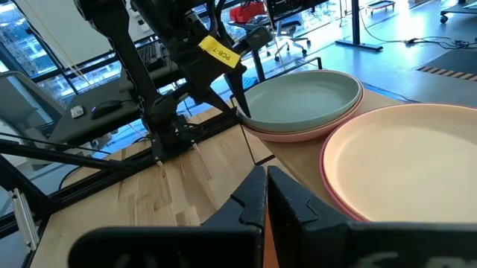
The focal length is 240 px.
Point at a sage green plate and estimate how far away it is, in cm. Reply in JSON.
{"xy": [299, 100], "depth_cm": 39.6}
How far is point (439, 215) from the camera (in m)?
0.192
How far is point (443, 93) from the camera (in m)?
1.837
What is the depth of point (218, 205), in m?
0.488
